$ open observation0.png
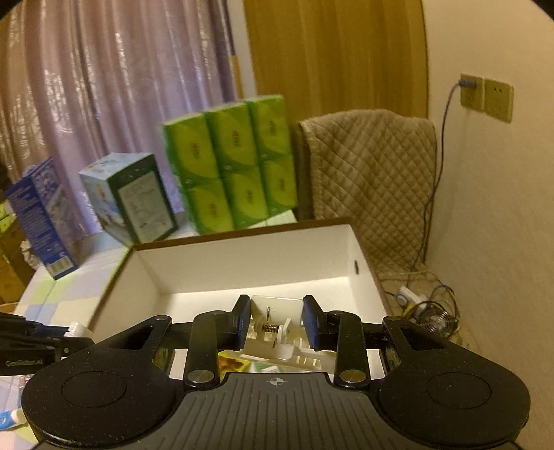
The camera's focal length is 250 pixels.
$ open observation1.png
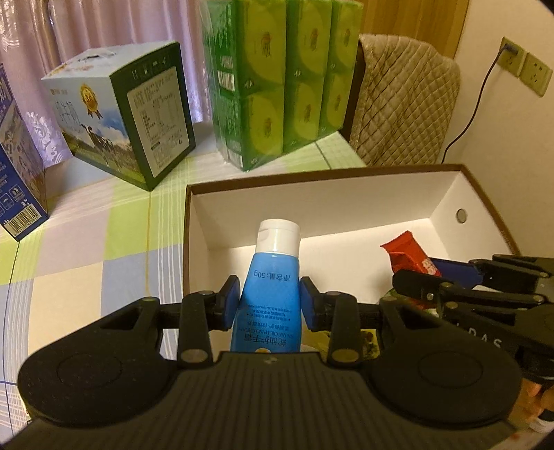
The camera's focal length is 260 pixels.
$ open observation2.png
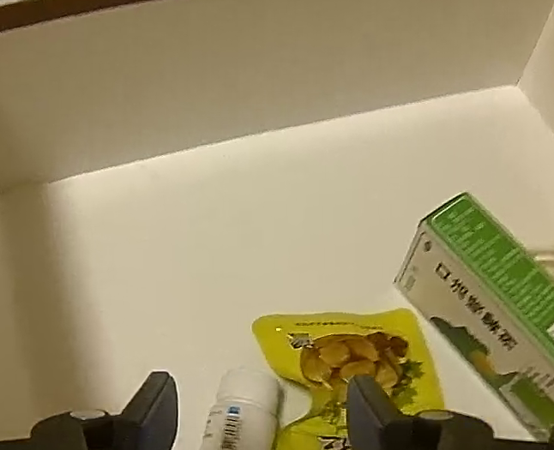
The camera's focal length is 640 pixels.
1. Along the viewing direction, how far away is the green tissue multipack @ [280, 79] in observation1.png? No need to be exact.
Looks like 322 millimetres.
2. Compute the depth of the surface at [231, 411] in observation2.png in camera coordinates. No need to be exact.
It's about 249 millimetres away.
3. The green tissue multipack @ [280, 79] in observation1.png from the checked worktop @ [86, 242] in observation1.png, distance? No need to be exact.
roughly 371 millimetres
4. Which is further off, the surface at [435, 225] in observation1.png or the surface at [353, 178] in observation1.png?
The surface at [435, 225] in observation1.png sits farther back.
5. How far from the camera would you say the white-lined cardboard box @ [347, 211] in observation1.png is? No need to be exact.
Maybe 303 millimetres.
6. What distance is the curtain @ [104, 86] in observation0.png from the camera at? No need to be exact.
995 millimetres or so.
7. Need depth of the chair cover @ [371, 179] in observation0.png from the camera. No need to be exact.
Its depth is about 644 millimetres.
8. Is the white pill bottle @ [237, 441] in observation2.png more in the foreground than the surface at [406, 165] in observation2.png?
Yes
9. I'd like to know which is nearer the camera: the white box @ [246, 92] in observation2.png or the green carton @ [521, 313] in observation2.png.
It's the green carton.
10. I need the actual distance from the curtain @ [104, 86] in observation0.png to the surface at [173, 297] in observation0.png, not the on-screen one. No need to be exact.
They're about 1329 millimetres apart.
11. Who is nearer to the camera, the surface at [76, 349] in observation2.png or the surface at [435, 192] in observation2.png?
The closer one is the surface at [76, 349] in observation2.png.
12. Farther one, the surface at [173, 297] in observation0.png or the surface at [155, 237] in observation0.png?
The surface at [155, 237] in observation0.png is further.
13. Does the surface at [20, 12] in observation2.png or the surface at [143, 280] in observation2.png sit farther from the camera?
The surface at [143, 280] in observation2.png is further.
